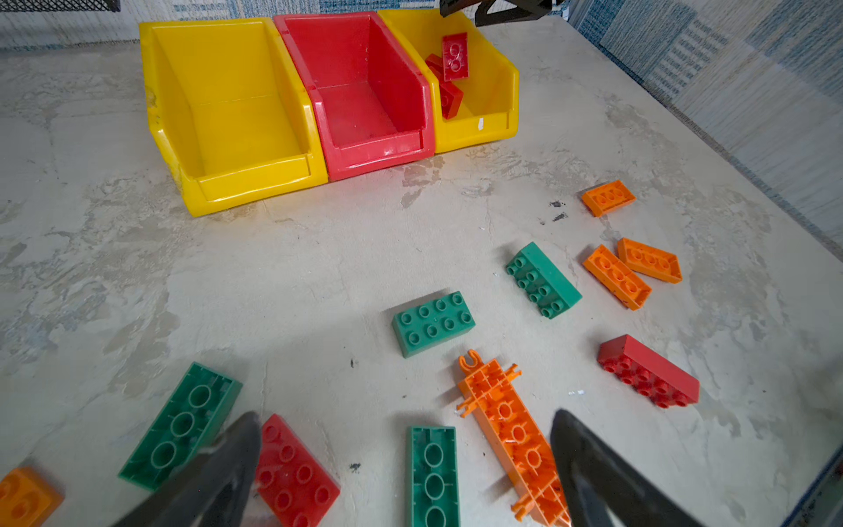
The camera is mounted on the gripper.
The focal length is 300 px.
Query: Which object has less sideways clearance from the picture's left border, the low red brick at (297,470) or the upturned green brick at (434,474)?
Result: the low red brick
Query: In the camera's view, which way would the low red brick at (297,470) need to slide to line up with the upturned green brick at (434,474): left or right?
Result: right
